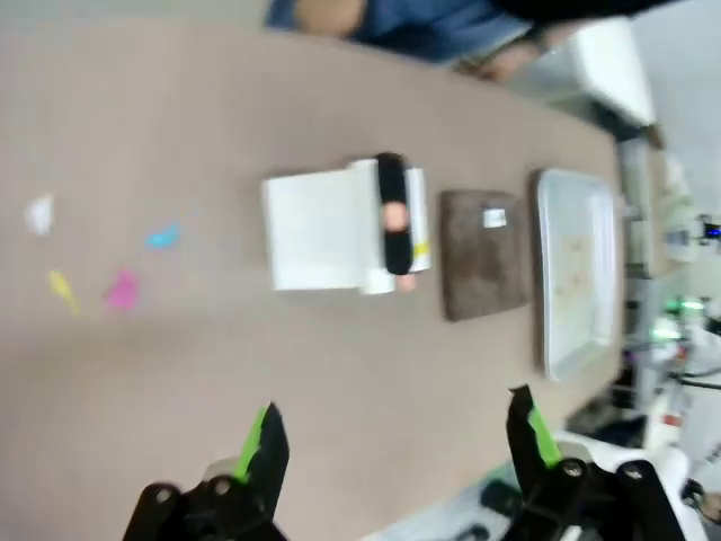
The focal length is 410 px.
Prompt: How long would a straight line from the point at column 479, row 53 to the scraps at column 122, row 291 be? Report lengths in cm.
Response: 68.0

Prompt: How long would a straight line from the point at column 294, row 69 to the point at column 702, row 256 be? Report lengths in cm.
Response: 298.1

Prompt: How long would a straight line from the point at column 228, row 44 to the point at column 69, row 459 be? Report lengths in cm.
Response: 40.7

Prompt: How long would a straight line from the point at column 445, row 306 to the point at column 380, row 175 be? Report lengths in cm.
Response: 27.5

